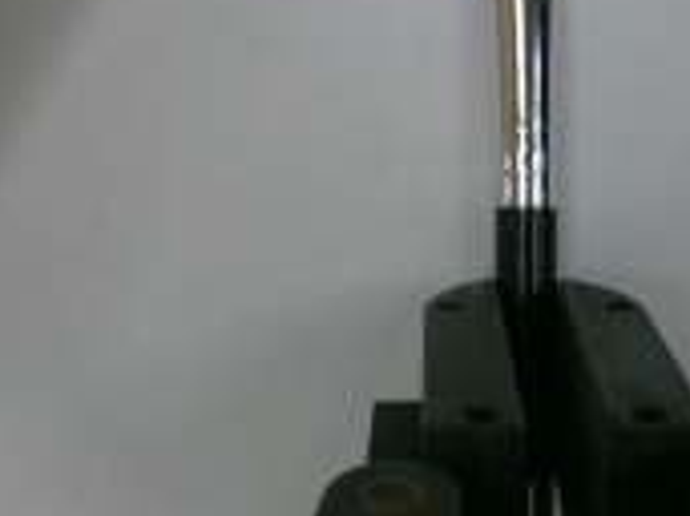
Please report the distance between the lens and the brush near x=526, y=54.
About 10.5 cm.
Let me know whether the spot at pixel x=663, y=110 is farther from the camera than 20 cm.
No.
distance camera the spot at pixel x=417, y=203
About 10.8 cm.
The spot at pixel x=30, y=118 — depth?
About 11.5 cm.
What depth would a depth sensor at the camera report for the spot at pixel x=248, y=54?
About 11.1 cm.
